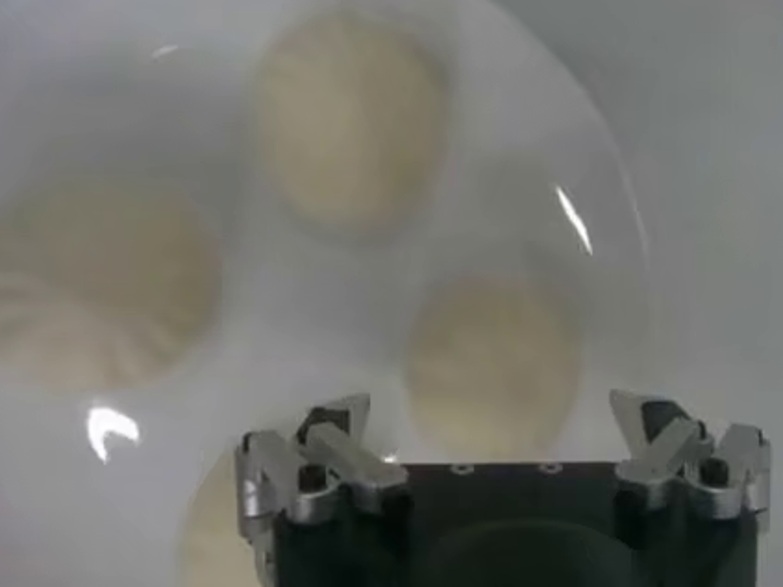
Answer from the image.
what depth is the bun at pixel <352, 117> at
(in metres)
About 0.259 metres
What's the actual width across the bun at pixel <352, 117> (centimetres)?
About 7.9 centimetres
